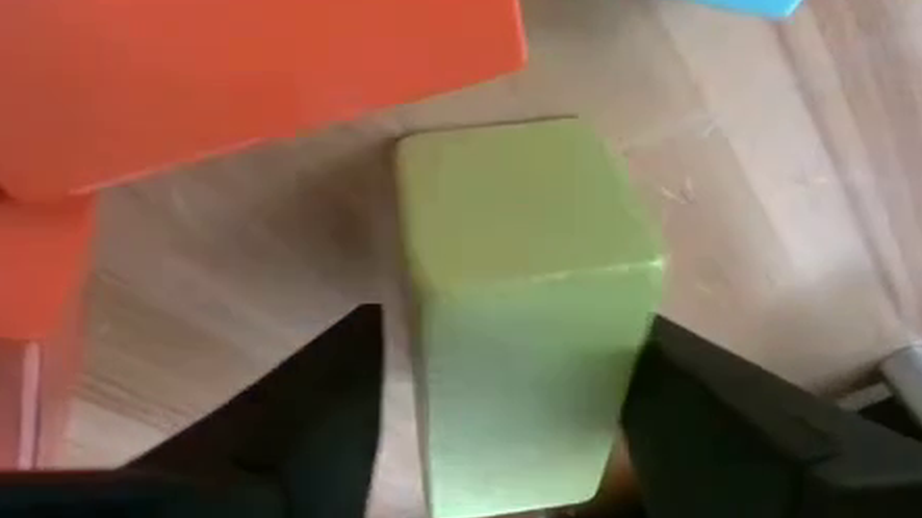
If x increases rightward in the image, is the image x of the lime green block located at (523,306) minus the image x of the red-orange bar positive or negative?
positive
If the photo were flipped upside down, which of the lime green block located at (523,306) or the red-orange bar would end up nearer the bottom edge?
the red-orange bar
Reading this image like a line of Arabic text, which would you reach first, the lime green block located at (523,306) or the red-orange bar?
the lime green block
